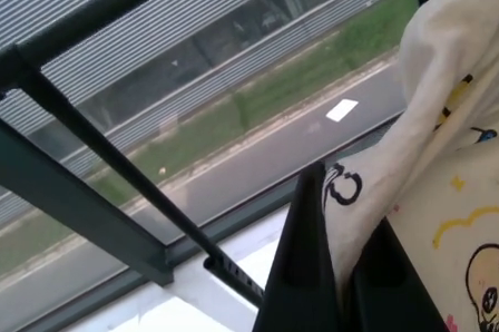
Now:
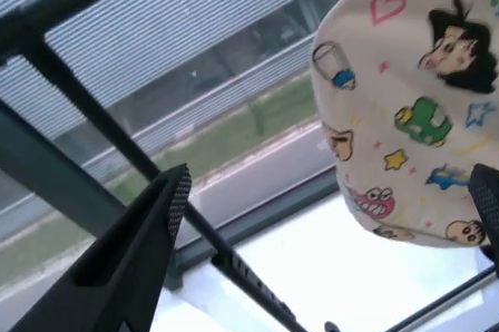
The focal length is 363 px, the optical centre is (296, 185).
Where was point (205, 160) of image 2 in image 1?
[190, 151]
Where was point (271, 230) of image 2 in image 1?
[258, 217]
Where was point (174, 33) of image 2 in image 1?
[153, 23]
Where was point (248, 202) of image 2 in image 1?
[234, 190]
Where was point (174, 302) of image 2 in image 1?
[165, 297]
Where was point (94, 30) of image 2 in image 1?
hidden
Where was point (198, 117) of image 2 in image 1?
[181, 107]
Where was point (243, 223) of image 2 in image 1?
[230, 211]
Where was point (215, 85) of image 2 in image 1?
[197, 75]
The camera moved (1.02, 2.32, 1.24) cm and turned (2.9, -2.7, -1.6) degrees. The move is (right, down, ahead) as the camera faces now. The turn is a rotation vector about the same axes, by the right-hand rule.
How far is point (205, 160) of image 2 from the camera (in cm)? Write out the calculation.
Same point in image 1: (190, 151)
Lens distortion: small
Without the rotation = (190, 151) rotated by (-2.9, 2.7, 1.6) degrees = (209, 167)
Disparity in y = 167 − 160 = 7 px, too small to triangulate
Depth by eye ≈ 135.2 cm
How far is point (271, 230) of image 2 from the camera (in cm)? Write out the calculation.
Same point in image 1: (258, 217)
Lens distortion: small
Without the rotation = (258, 217) rotated by (-2.9, 2.7, 1.6) degrees = (274, 235)
Disparity in y = 235 − 230 = 5 px, too small to triangulate
Depth by eye ≈ 157.0 cm
